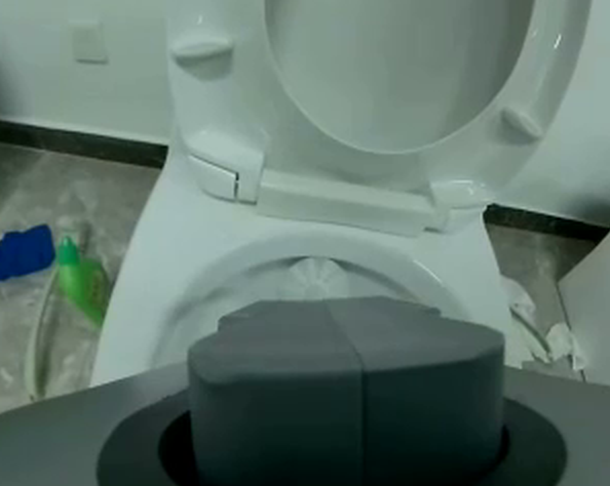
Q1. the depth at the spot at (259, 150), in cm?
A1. 27.5 cm

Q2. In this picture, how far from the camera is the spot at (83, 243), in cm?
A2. 64.4 cm

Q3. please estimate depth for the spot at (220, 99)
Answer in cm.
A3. 24.0 cm

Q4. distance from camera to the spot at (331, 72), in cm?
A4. 25.6 cm

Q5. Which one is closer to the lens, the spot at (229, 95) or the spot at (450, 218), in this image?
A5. the spot at (229, 95)

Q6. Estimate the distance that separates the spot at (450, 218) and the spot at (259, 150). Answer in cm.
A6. 20.6 cm

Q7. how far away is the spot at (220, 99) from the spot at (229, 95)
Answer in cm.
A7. 0.8 cm

